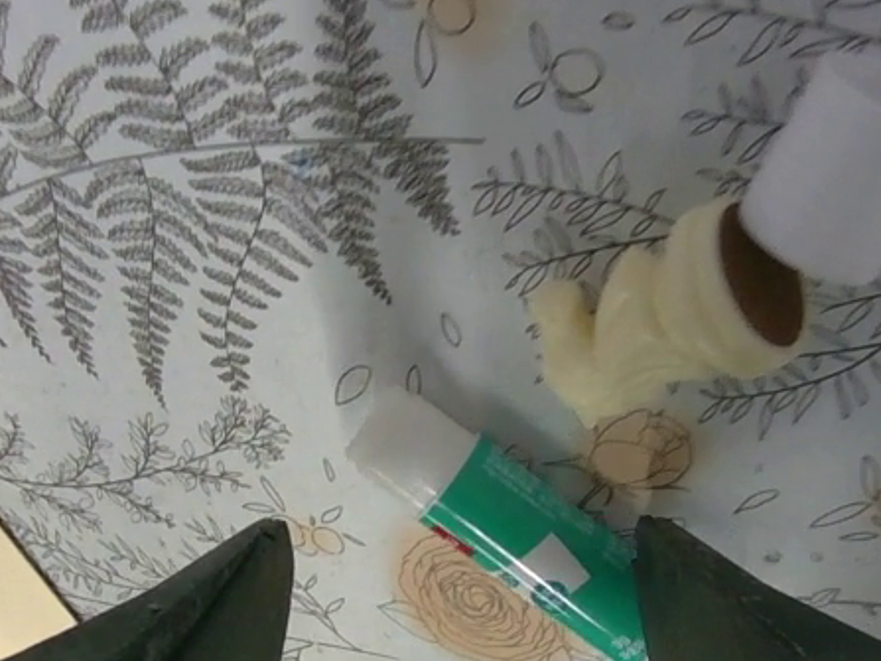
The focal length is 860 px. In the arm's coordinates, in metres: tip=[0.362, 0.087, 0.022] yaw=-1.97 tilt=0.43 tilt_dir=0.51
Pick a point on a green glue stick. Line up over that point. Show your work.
Green glue stick: at (495, 510)
Where the gripper would land: (462, 530)
Error right in the picture ≈ 0.005 m
Error up in the picture ≈ 0.004 m
Picture right, in the arm's axes = (cos(yaw), sin(yaw)) = (cos(-1.97), sin(-1.97)) = (-0.389, -0.921)
Picture up, in the arm's axes = (-sin(yaw), cos(yaw)) = (0.921, -0.389)
Move = error right × picture right + error up × picture up = 0.005 × (-0.389, -0.921) + 0.004 × (0.921, -0.389) = (0.002, -0.006) m
Goal = tip + move = (0.362, 0.087) + (0.002, -0.006) = (0.364, 0.081) m
Length of the move = √(0.002² + (-0.006)²) = 0.006 m
Lined up before moving (within 0.02 m)? 0.006 < 0.02, so yes
